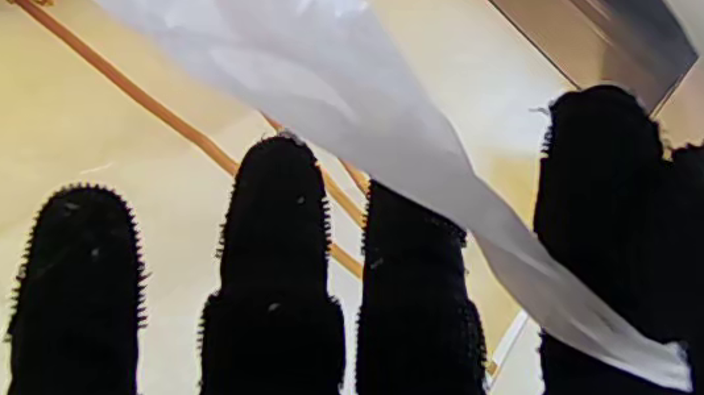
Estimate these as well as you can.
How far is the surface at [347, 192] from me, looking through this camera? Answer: Around 58.3 centimeters
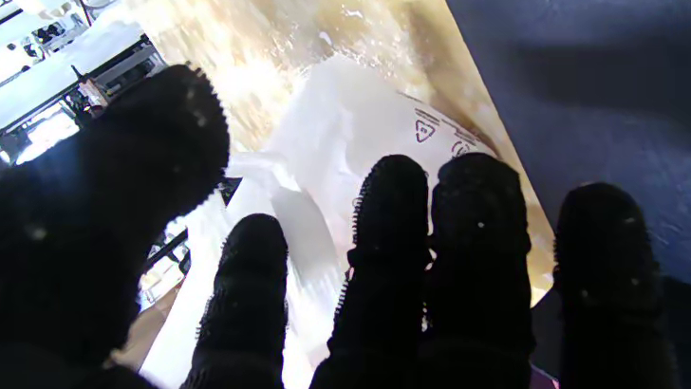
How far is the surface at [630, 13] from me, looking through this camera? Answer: Around 13.9 centimeters
